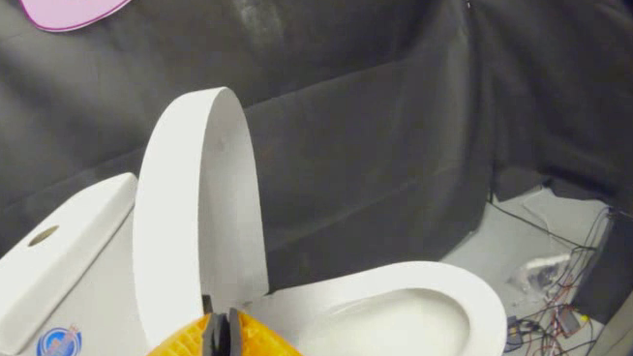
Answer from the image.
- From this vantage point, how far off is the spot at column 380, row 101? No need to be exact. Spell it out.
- Seven hundred ninety-nine millimetres
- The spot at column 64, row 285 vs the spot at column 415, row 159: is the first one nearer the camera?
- Yes
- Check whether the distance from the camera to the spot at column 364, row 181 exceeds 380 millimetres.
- Yes
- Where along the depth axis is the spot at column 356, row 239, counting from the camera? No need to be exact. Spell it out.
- Eight hundred eighty-one millimetres
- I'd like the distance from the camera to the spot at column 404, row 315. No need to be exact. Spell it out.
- Four hundred eighty-six millimetres
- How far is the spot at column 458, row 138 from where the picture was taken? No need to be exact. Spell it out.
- Nine hundred fifty-eight millimetres
